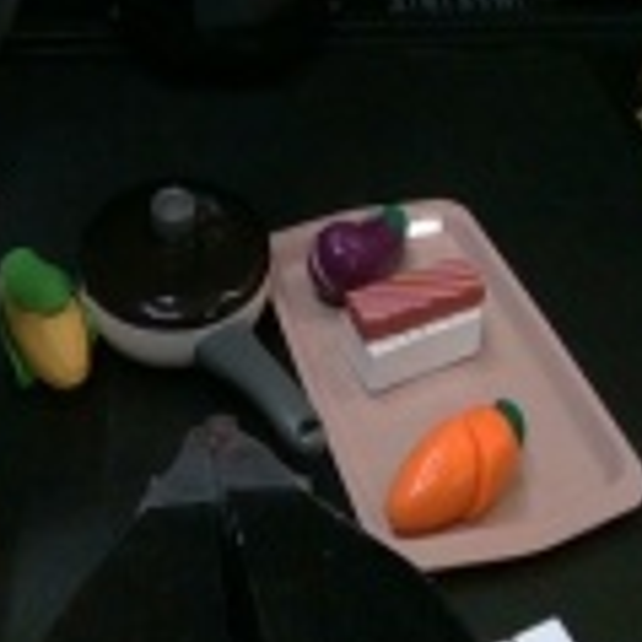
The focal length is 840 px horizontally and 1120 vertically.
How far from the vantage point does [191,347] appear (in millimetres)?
474

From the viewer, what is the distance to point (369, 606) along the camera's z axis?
0.089 m

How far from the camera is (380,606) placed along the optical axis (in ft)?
0.293

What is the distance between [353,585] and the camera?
9.3 cm
